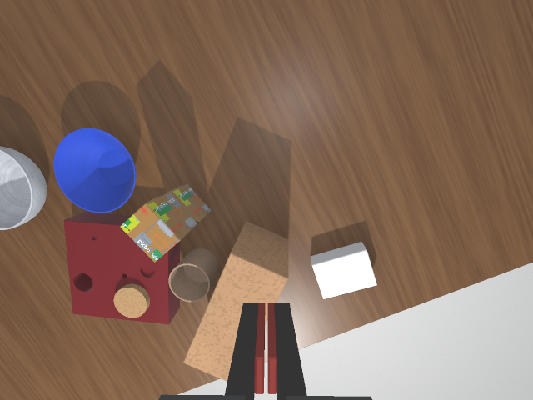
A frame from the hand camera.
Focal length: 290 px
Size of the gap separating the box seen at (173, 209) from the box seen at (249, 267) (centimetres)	4.9
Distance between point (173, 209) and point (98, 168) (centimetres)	15.5
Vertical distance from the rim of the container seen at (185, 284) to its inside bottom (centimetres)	4.3
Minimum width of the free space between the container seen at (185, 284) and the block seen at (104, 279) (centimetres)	0.6
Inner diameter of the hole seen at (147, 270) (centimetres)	1.9
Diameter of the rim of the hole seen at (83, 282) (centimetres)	2.7
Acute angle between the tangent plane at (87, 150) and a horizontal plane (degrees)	56
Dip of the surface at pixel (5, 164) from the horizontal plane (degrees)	37
